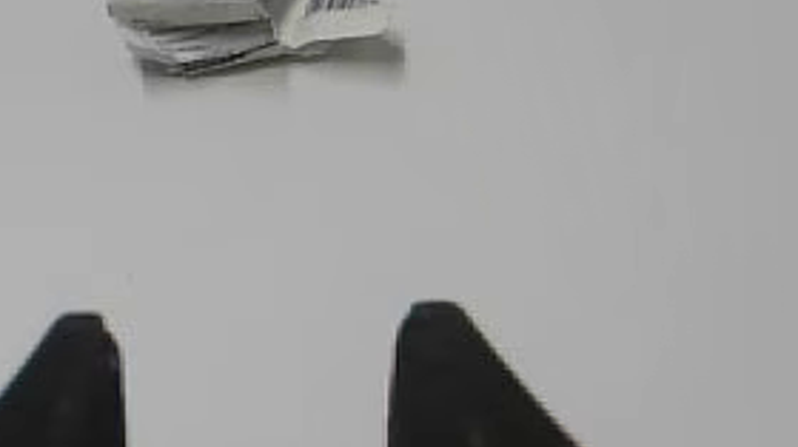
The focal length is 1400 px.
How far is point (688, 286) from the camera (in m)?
0.380
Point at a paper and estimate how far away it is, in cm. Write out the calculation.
Position in the image: (195, 18)
Opposite edges: (110, 2), (364, 37)
Apparent size = √((364 - 110)² + (37 - 2)²) = 256 px
True size ≈ 7.7 cm
Distance from the camera = focal length · true size / apparent size = 1400 · 7.7 / 256 = 42.1 cm
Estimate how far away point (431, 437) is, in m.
0.100
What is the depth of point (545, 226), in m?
0.390
